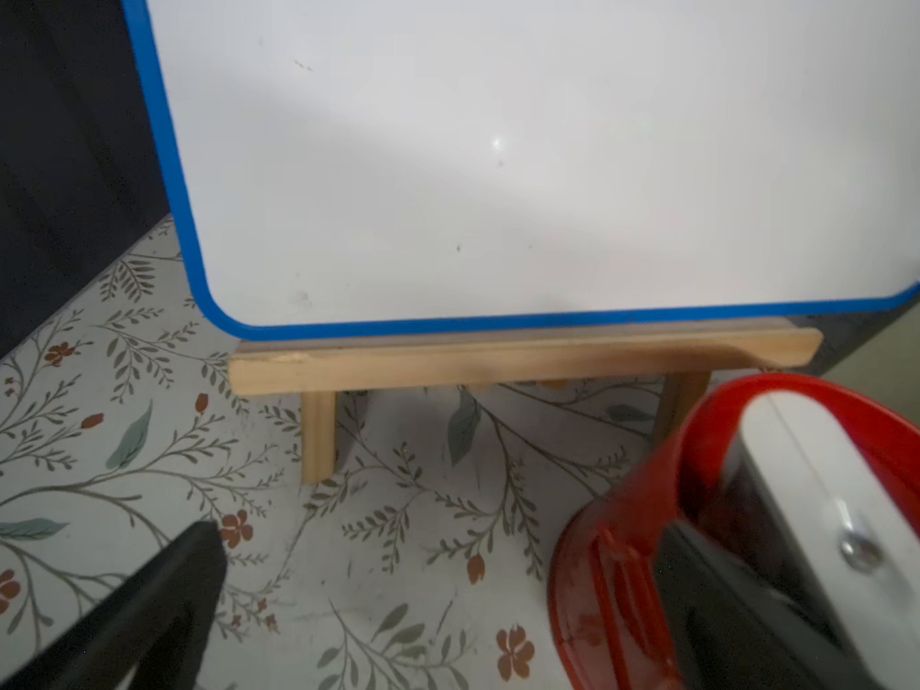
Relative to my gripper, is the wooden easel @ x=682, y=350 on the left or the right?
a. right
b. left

a.

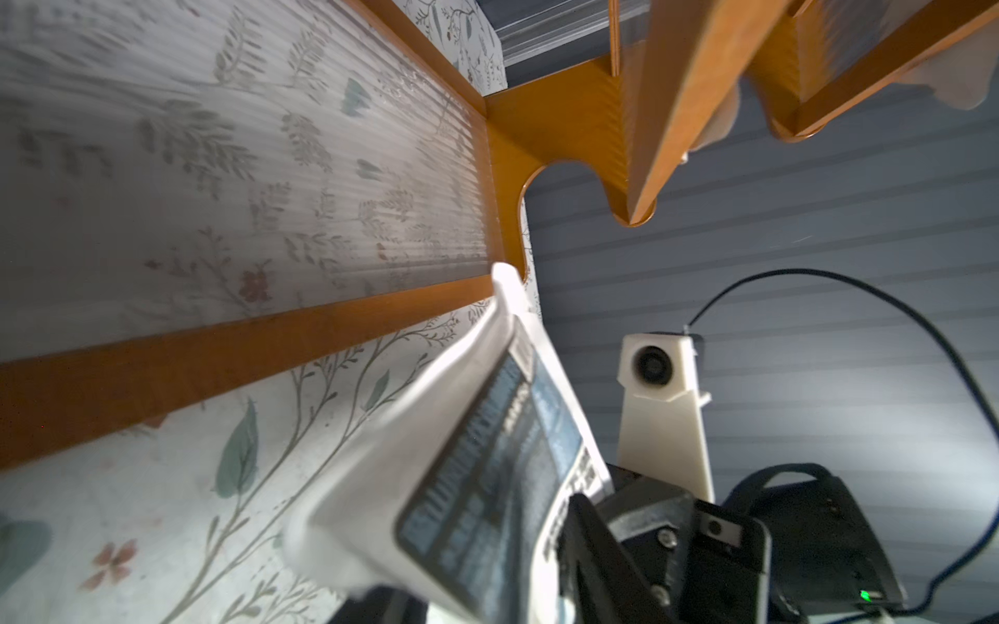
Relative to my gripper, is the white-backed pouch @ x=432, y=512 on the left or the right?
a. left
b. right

a.

